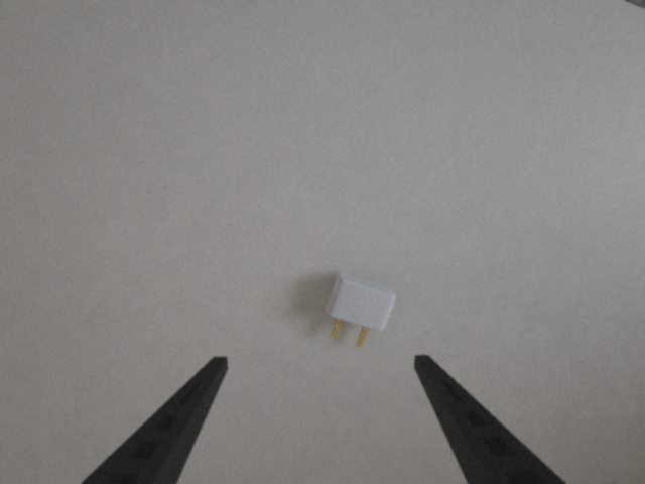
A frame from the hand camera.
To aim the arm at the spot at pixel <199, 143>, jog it 7.9 centimeters left and 8.2 centimeters up.
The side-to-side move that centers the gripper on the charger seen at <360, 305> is 2.6 centimeters right.
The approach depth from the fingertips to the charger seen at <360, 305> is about 9.7 centimeters.
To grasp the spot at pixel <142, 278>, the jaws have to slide left.
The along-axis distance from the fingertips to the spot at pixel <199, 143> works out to 11.8 centimeters.
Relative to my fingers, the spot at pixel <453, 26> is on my right.
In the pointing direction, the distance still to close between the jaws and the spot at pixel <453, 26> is 11.0 centimeters.
